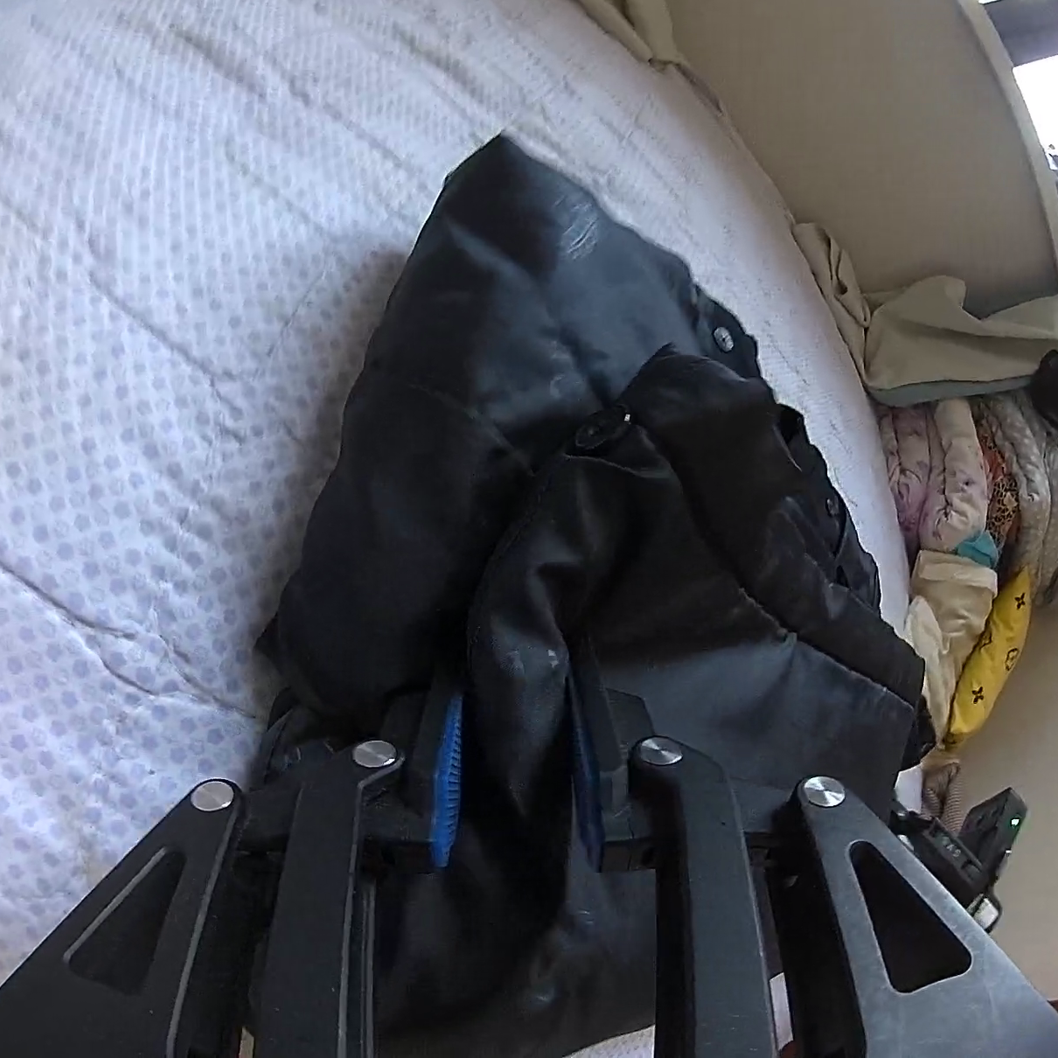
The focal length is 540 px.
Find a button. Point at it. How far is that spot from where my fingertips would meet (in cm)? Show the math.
Where the fingertips would meet: pixel (513, 654), depth ≈ 13.1 cm
Button: pixel (609, 424), depth ≈ 12.4 cm
Forward = object depth − fingertip depth = 12.4 − 13.1 = -0.7 cm
Right of the fingertips ≈ 2.3 cm
Down from the fingertips ≈ -5.6 cm
Distance = √(forward² + right² + down²) = √((-0.7)² + 2.3² + (-5.6)²) = 6.1 cm
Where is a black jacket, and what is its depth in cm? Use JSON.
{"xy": [570, 476], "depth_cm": 11.5}
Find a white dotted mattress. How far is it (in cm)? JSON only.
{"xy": [137, 171], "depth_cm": 11.1}
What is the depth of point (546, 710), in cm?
9.8
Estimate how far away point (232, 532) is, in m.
0.121
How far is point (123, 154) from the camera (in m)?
0.108
